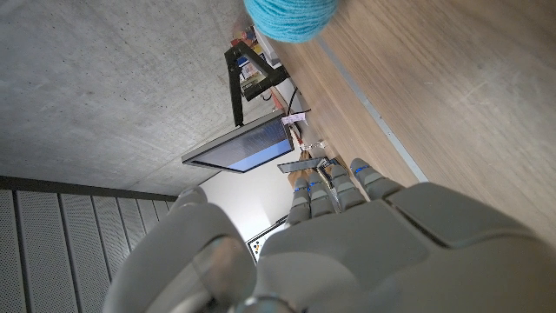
* **z offset the surface at (158, 209) from the surface at (134, 236):** 0.42 m
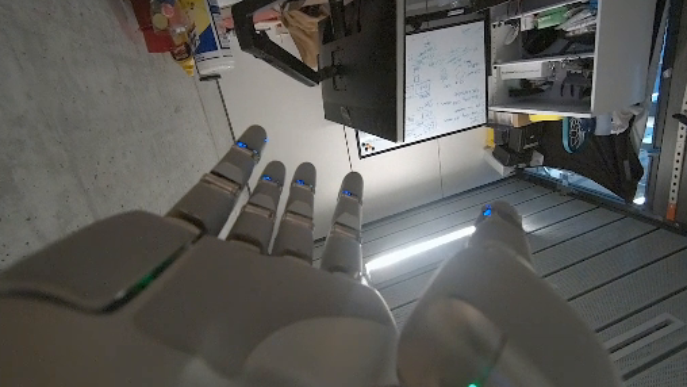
* **z offset the surface at (406, 200) from the monitor at pixel (365, 62):** 2.01 m
